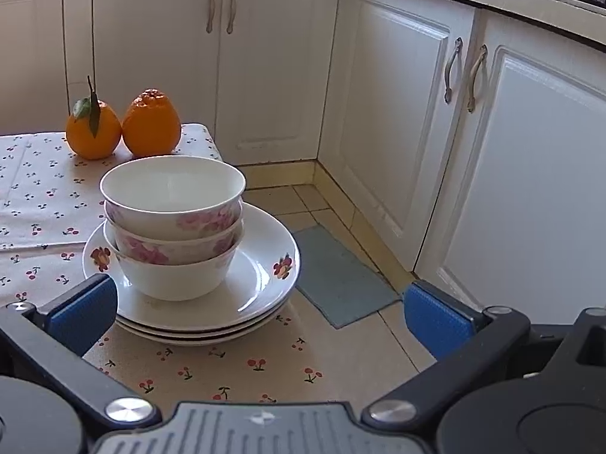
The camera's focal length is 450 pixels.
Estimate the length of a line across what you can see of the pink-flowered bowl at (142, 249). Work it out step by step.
Real span ≈ 9.6 cm
Edges: (110, 244), (237, 241)
Apparent span = √((237 - 110)² + (244 - 241)²) = 127 px
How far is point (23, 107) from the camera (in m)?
1.212
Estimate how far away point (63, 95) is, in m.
1.239
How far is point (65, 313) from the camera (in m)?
0.101
